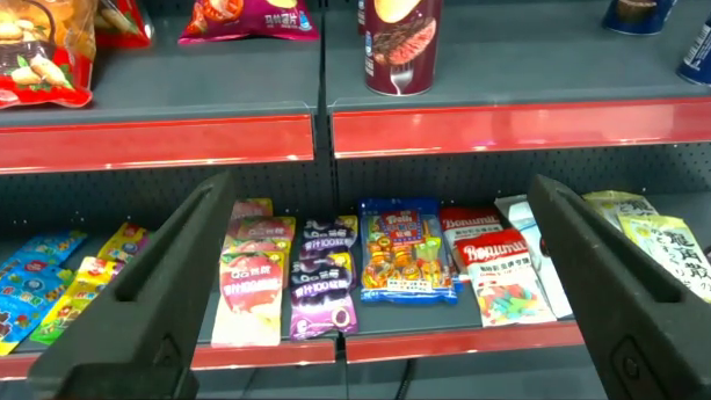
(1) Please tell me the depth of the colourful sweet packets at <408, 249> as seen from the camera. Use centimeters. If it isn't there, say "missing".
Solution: about 68.7 centimetres
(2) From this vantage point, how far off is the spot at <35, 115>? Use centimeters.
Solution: about 33.7 centimetres
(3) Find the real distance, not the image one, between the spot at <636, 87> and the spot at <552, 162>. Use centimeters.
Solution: about 46.0 centimetres
